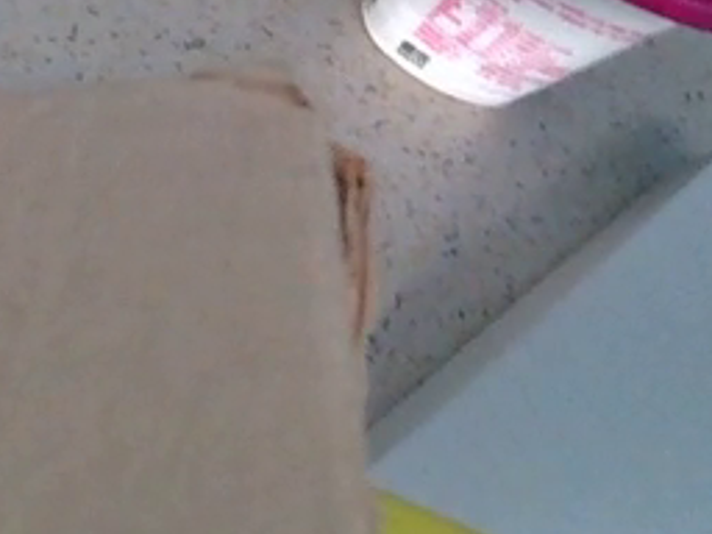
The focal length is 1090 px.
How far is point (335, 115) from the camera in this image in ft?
1.132

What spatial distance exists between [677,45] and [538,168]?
9.4 cm

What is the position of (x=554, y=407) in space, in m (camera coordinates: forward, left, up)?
(0.311, -0.052, -0.037)

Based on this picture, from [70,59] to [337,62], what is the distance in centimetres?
8.9

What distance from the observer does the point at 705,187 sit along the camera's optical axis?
14.32 inches

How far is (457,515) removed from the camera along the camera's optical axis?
0.945 ft

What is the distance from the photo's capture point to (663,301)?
34.2 centimetres

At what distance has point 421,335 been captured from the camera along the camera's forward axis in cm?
33.7

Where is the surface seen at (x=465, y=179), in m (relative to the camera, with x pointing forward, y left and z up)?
(0.362, -0.035, 0.029)

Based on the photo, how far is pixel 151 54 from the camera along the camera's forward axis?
12.57 inches

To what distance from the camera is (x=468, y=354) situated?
328 mm

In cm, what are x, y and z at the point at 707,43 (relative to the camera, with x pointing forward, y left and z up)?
(43.7, -13.5, 8.8)

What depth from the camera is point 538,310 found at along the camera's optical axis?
12.83 inches

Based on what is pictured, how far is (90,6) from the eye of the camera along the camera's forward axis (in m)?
0.314
